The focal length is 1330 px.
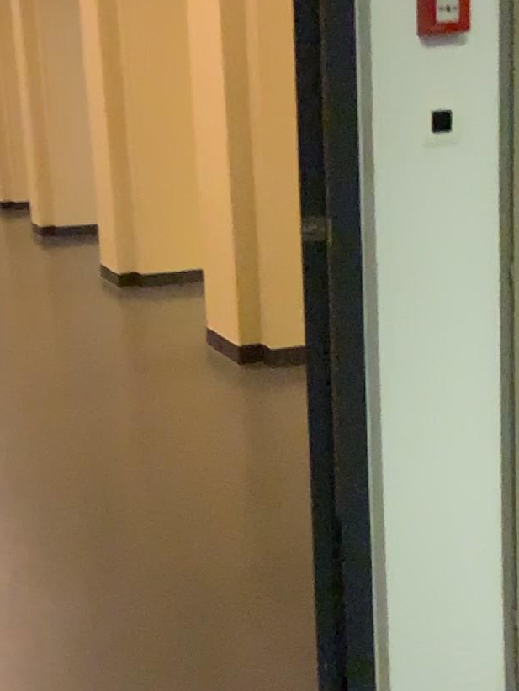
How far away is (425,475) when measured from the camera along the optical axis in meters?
2.68

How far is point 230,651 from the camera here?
3.32m

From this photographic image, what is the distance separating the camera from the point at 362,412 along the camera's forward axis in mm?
2586

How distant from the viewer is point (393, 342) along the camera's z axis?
8.53ft

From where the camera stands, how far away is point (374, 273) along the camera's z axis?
2.56 metres

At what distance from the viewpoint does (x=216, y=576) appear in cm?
380

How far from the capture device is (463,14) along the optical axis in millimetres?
2521

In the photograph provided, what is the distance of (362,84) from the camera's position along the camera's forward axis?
249 centimetres

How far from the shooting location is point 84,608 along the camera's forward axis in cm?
363
